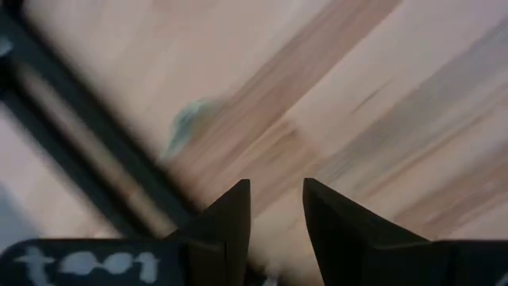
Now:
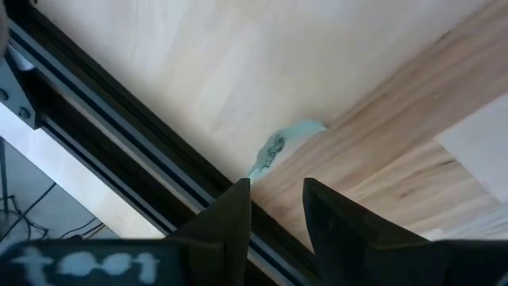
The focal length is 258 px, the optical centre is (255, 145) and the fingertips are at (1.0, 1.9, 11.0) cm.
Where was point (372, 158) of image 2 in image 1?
[250, 131]
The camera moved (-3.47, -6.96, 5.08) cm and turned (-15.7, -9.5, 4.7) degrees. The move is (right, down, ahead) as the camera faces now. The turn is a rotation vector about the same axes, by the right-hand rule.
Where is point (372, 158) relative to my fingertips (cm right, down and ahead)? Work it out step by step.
Match in image 1: (250, 131)
Lens distortion: small
Corrected for the turn = (250, 131) rotated by (15.7, 9.5, -4.7) degrees = (290, 55)
Parallax in y = 55 - 158 = -103 px
Pixels from centre = 55 - 145 = -90 px
Depth = (focal length · move down - pixels from centre · move ahead) / parallax = (258 · (-6.96) - (-90) · 5.08) / (-103) = (-1795.68 - (-457.2)) / (-103) = -1338.48 / (-103) = 13.0 cm
Right of the camera = (x - centre x) · depth / focal length = (372 - 255) · 13.0 / 258 = 5.9 cm
Down from the camera = (y - centre y) · depth / focal length = (158 - 145) · 13.0 / 258 = 0.7 cm
Offset = (right, down, depth) - fingertips = (5.9, 0.7, 13.0) - (1.0, 1.9, 11.0) = (4.9, -1.2, 2.0) cm
Between the fingers? no
